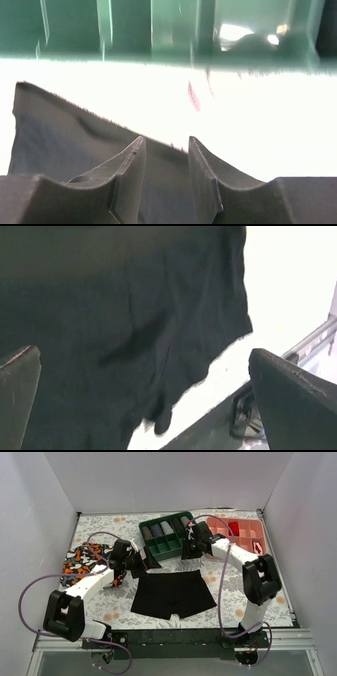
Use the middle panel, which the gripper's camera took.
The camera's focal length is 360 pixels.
The separation between the fingertips and the underwear at (x=62, y=300) measures 12 cm.
